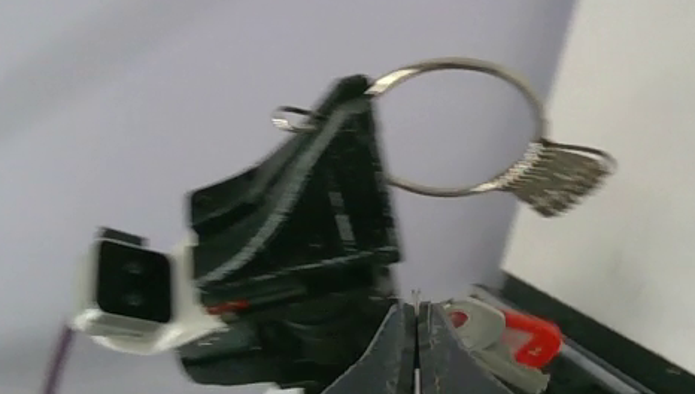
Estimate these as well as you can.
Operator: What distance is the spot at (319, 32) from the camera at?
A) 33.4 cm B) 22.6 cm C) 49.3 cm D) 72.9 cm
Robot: D)
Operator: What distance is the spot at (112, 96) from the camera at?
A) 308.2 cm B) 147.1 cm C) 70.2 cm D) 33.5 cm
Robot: C)
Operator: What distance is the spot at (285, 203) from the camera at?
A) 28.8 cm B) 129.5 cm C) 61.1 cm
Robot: A)
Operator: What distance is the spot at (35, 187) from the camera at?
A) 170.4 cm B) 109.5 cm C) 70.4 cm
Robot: C)
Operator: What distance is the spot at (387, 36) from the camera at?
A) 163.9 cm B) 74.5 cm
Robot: B)
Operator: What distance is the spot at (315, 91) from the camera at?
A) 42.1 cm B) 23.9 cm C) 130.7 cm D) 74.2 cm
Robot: D)
